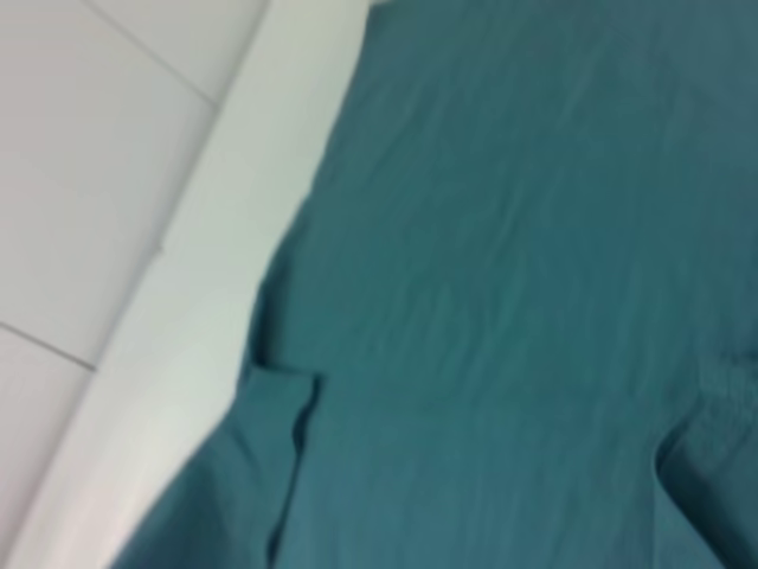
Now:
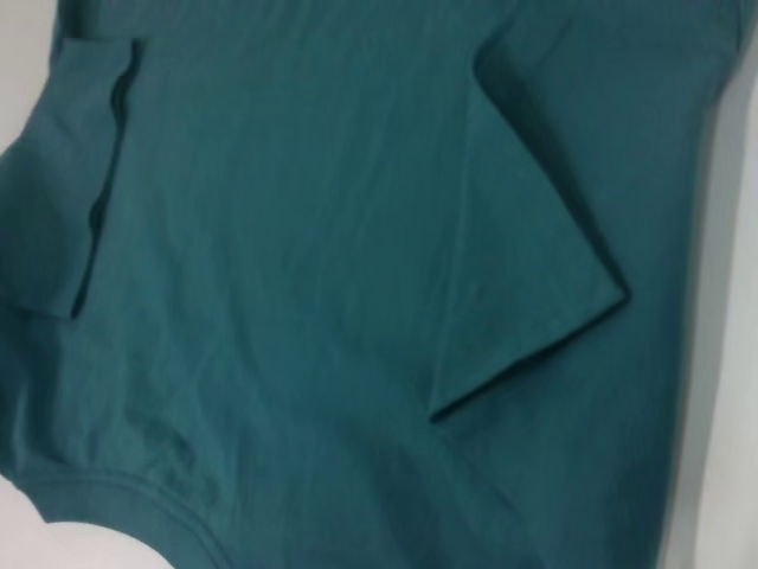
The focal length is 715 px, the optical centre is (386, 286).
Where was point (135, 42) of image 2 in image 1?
[316, 377]
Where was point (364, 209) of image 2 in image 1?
out of view
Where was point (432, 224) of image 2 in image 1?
out of view
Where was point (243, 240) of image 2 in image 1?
out of view
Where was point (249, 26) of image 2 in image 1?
[423, 381]
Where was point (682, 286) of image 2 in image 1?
out of view
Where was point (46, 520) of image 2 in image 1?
out of view
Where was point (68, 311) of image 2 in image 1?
out of view
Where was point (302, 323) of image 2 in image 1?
out of view
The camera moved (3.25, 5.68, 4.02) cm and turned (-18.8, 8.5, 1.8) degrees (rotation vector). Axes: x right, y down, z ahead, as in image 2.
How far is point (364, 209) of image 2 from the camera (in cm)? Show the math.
Match in image 1: out of view, so can't triangulate
Depth by eye ≈ 32.0 cm
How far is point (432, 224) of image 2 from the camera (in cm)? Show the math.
Match in image 1: out of view, so can't triangulate
Depth by eye ≈ 29.6 cm
